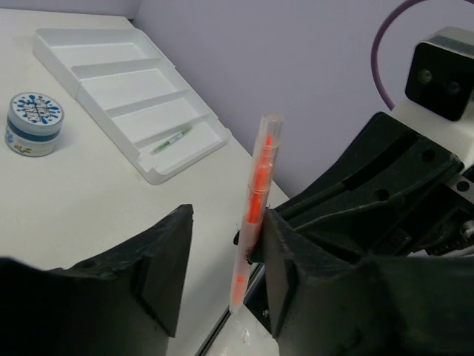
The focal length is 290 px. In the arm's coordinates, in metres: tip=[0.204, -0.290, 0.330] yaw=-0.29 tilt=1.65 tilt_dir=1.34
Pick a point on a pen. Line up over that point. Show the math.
Pen: at (255, 201)
Spot straight below the gripper: (72, 351)
Error right in the image ≈ 0.000 m
Error up in the image ≈ -0.009 m, ignoring height (the point only appears above the landing spot because of the viewpoint)
Image right, in the arm's axes = (cos(yaw), sin(yaw)) = (cos(-0.29), sin(-0.29)) = (0.958, -0.286)
Image up, in the arm's axes = (-sin(yaw), cos(yaw)) = (0.286, 0.958)
Move = error right × image right + error up × image up = 0.000 × (0.958, -0.286) + (-0.009) × (0.286, 0.958) = (-0.003, -0.009) m
New position = tip + move = (0.204, -0.290) + (-0.003, -0.009) = (0.201, -0.299) m
Length of the move = √((-0.003)² + (-0.009)²) = 0.009 m
Already lined up (within 0.02 m)? 0.009 < 0.02, so yes
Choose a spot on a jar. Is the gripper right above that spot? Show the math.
Jar: at (33, 122)
Spot straight below the gripper: (72, 351)
Error right in the image ≈ -0.160 m
Error up in the image ≈ 0.230 m
Image right, in the arm's axes = (cos(yaw), sin(yaw)) = (cos(-0.29), sin(-0.29)) = (0.958, -0.286)
Image up, in the arm's axes = (-sin(yaw), cos(yaw)) = (0.286, 0.958)
Move = error right × image right + error up × image up = -0.160 × (0.958, -0.286) + 0.230 × (0.286, 0.958) = (-0.088, 0.266) m
New position = tip + move = (0.204, -0.290) + (-0.088, 0.266) = (0.116, -0.024) m
Length of the move = √((-0.088)² + 0.266²) = 0.280 m
Lined up (within 0.02 m)? 0.280 ≥ 0.02, so no
